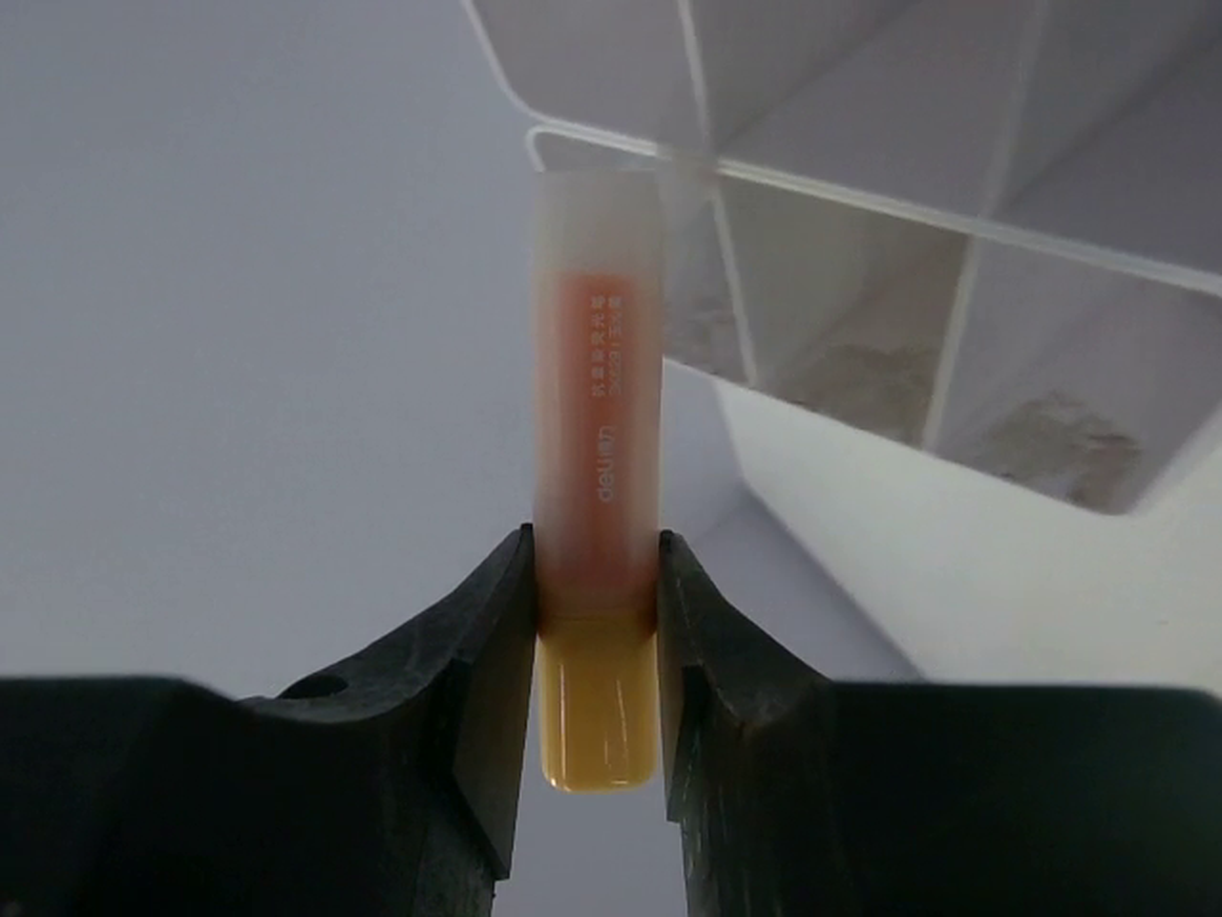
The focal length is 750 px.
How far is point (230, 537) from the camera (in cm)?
53.7
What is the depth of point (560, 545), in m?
0.133
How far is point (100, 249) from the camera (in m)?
0.370
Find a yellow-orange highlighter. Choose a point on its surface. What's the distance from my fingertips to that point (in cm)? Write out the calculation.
Where the fingertips would meet: pixel (598, 549), depth ≈ 14.9 cm
Yellow-orange highlighter: pixel (600, 218), depth ≈ 12.5 cm
Ahead = object depth - fingertip depth = 12.5 - 14.9 = -2.4 cm
Right of the fingertips ≈ 0.1 cm
Down from the fingertips ≈ -5.8 cm
Straight-line distance = √(ahead² + right² + down²) = √((-2.4)² + 0.1² + (-5.8)²) = 6.3 cm
